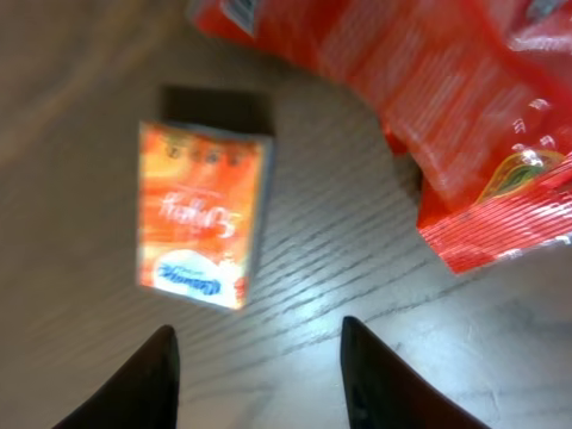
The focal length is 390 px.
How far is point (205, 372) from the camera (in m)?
0.218
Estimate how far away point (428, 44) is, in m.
0.102
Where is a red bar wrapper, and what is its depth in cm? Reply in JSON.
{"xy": [493, 79], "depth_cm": 10.6}
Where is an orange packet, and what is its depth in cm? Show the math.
Pixel: (201, 162)
Endpoints: (182, 294), (207, 128)
Size in pixels = √((207 − 182)² + (294 − 128)²) = 168 px
True size ≈ 7.2 cm
Distance from the camera = focal length × true size ÷ size in pixels = 390 × 7.2 ÷ 168 = 16.7 cm
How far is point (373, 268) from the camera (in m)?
0.180
